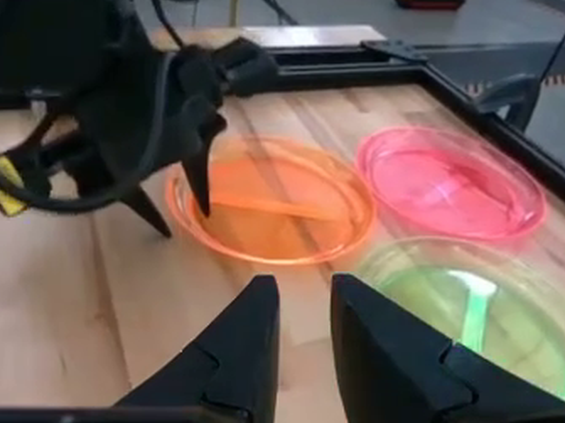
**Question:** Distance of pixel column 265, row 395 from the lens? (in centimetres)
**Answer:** Its depth is about 6.8 cm.

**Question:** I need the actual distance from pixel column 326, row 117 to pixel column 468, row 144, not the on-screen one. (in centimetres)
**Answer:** Approximately 13.7 cm.

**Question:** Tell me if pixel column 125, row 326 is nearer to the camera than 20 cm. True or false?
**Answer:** false

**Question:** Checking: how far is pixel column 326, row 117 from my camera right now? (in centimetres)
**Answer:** About 54.2 cm from the camera.

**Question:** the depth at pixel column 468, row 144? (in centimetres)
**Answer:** Roughly 52.6 cm.

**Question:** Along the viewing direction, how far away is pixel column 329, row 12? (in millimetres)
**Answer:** Its depth is about 3241 mm.

